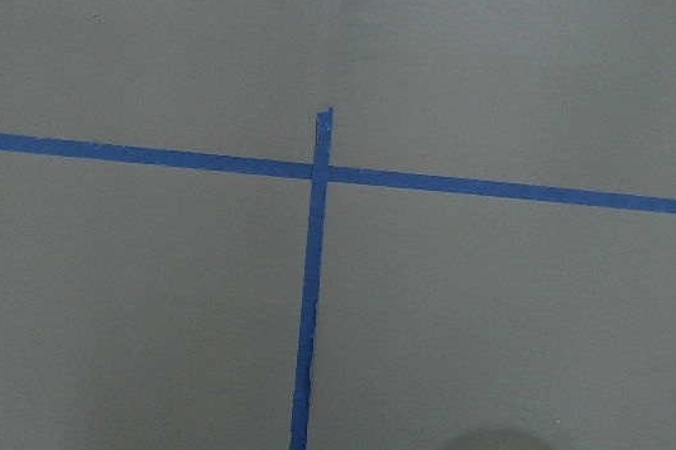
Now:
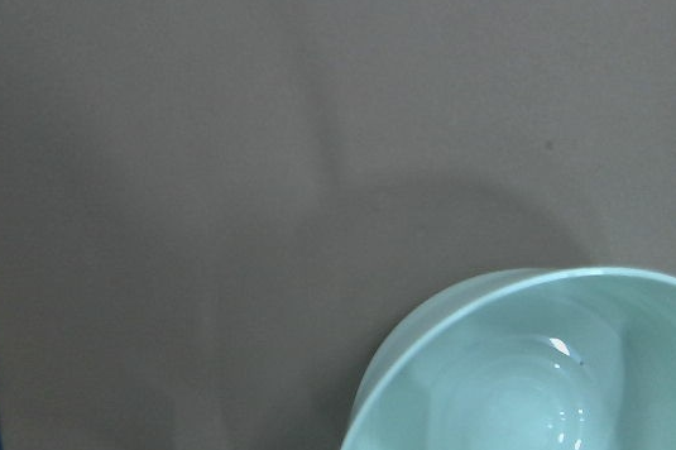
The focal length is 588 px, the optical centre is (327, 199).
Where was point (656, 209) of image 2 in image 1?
out of view
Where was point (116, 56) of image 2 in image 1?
[373, 358]
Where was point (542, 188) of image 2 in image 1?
[550, 438]
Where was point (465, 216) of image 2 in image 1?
[515, 448]
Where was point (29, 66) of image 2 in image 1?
[335, 357]
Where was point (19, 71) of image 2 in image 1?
[331, 359]
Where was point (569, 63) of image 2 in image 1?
[566, 382]
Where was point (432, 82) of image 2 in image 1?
[506, 384]
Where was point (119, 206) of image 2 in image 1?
[363, 426]
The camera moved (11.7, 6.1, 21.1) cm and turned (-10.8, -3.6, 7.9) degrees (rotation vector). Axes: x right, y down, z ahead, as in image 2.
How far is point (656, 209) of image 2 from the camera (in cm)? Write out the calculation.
In image 1: out of view, so can't triangulate
Estimated depth ~ 17.5 cm
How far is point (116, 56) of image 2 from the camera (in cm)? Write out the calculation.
In image 1: (373, 358)
Lens distortion: small
With the camera's turn undone = (373, 358) rotated by (10.8, 3.6, -7.9) degrees = (422, 235)
Shift in x = 422 - 116 = 306 px
Pixels from centre = 422 - 327 = 95 px
Depth = (focal length * move right - pixels from centre * move ahead) / shift = (588 * 11.7 - 95 * 21.1) / 306 = (6879.6 - 2004.5) / 306 = 4875.1 / 306 = 15.9 cm
